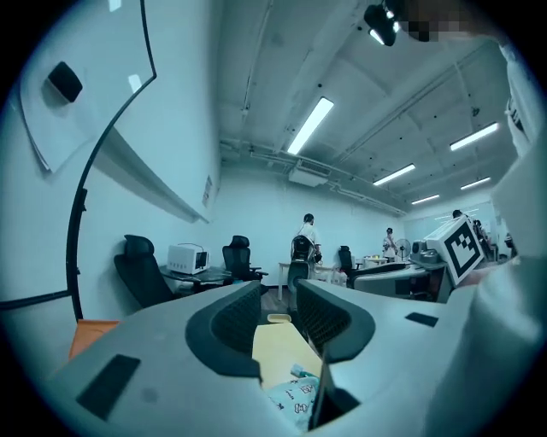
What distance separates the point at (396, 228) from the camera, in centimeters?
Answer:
About 470 cm.
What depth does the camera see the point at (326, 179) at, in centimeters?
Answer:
About 316 cm.
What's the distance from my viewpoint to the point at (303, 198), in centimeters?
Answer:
About 355 cm.
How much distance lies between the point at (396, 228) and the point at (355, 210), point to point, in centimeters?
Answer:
About 299 cm.
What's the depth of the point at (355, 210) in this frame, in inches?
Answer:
About 160 in.
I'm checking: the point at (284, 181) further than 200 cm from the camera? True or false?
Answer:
True.
